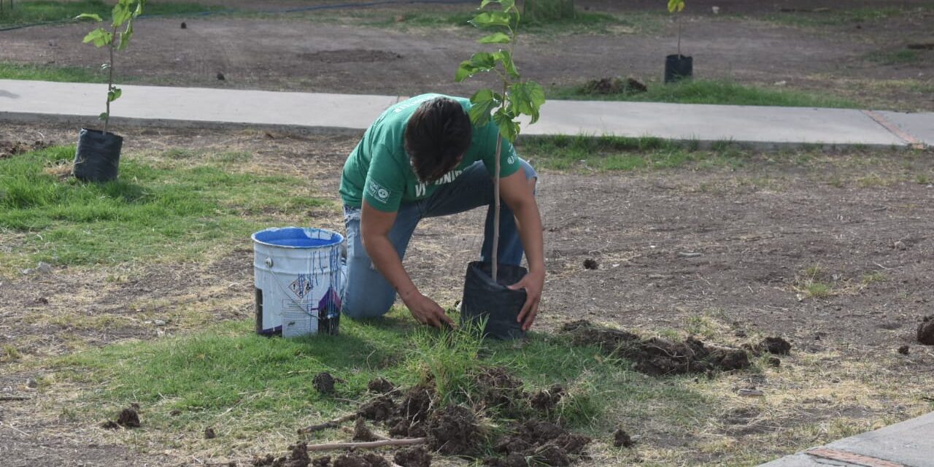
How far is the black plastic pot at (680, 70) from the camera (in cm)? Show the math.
Edges: (664, 68), (692, 68)
Actual size ≈ 29.3 cm
Size in pixels = 692 - 664 = 28 px
Focal length ≈ 1090 px
Distance = focal length × actual size / size in pixels = 1090 × 29.3 / 28 = 1140.6 cm
